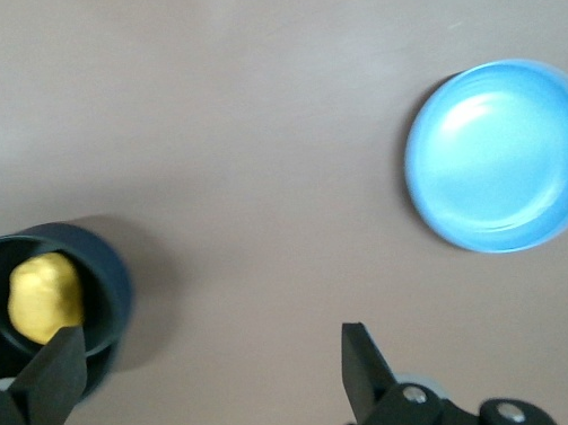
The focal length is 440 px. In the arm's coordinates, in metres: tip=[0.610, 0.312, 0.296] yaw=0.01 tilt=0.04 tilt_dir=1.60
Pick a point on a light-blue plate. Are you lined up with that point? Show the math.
Light-blue plate: pixel (501, 153)
Going straight down, the gripper lands at: (229, 205)
Offset right in the picture ≈ 0.288 m
Offset up in the picture ≈ 0.051 m
Picture right, in the arm's axes = (cos(yaw), sin(yaw)) = (cos(0.01), sin(0.01)) = (1.000, 0.010)
Picture up, in the arm's axes = (-sin(yaw), cos(yaw)) = (-0.010, 1.000)
Move = offset right × picture right + offset up × picture up = 0.288 × (1.000, 0.010) + 0.051 × (-0.010, 1.000) = (0.287, 0.054) m
Goal = tip + move = (0.610, 0.312) + (0.287, 0.054) = (0.897, 0.366) m
Length of the move = √(0.287² + 0.054²) = 0.292 m
Lined up (within 0.02 m)? 0.292 ≥ 0.02, so no
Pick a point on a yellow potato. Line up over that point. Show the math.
Yellow potato: pixel (44, 297)
Going straight down, the gripper lands at: (229, 205)
Offset right in the picture ≈ -0.177 m
Offset up in the picture ≈ -0.077 m
Picture right, in the arm's axes = (cos(yaw), sin(yaw)) = (cos(0.01), sin(0.01)) = (1.000, 0.010)
Picture up, in the arm's axes = (-sin(yaw), cos(yaw)) = (-0.010, 1.000)
Move = offset right × picture right + offset up × picture up = -0.177 × (1.000, 0.010) + (-0.077) × (-0.010, 1.000) = (-0.176, -0.079) m
Goal = tip + move = (0.610, 0.312) + (-0.176, -0.079) = (0.434, 0.233) m
Length of the move = √((-0.176)² + (-0.079)²) = 0.193 m
Lined up before moving (within 0.02 m)? 0.193 ≥ 0.02, so no
